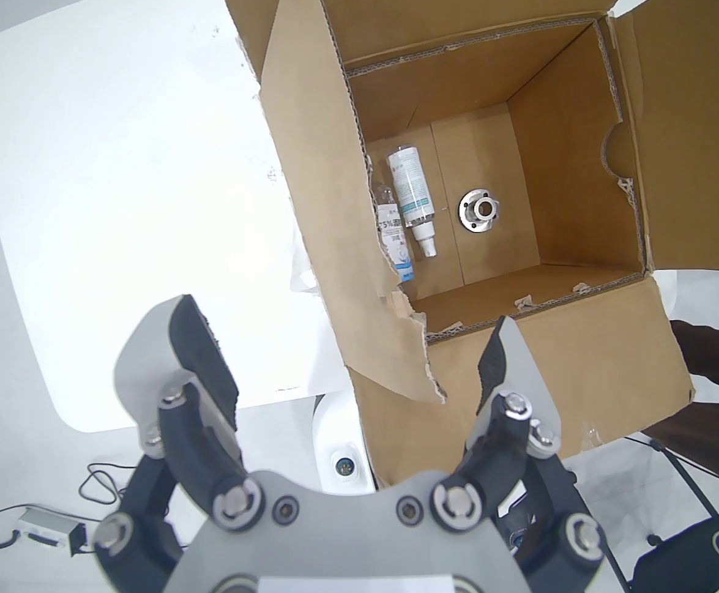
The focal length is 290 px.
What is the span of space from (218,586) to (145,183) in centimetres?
46.3

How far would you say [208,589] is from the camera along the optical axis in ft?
0.14

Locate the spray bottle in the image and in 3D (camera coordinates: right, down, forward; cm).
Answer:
(412,193), at (6.5, -12.7, 36.5)

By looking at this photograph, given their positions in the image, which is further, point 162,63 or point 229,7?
point 162,63

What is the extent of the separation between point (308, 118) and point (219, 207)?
0.866 feet

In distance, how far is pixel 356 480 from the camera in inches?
27.95

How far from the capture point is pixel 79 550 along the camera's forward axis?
1.02 m

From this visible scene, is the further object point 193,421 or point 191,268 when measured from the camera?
point 191,268

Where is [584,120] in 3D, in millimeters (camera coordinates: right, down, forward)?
(227, -178, 287)

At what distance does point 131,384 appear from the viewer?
0.261 ft

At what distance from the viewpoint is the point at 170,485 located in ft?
0.24

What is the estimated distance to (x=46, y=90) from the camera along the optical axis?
0.34m

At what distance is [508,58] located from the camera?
10.78 inches

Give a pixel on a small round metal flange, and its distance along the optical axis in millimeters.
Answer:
(480, 208), 396 millimeters

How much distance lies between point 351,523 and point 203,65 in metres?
0.50

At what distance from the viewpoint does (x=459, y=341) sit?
25.7 cm

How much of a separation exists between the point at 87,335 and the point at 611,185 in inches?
26.32

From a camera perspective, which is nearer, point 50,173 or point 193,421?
point 193,421

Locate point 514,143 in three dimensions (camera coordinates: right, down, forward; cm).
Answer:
(20.8, -20.6, 39.3)
